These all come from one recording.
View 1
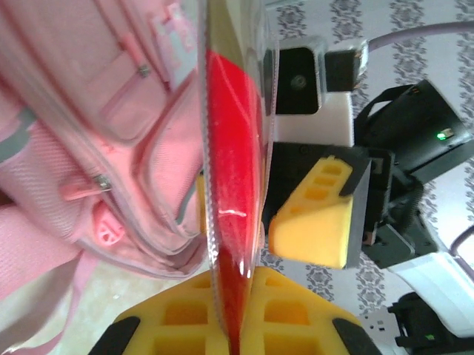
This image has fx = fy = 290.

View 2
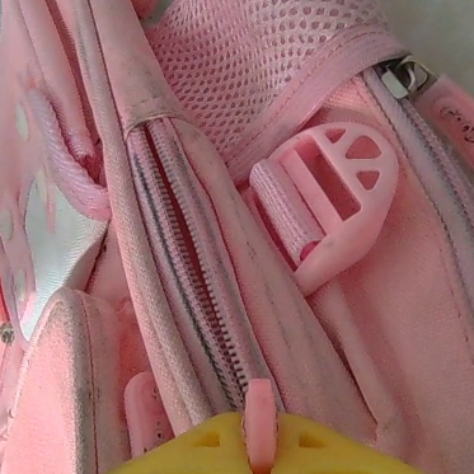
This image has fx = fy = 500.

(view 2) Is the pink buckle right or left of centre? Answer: right
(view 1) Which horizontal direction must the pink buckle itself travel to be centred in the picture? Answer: right
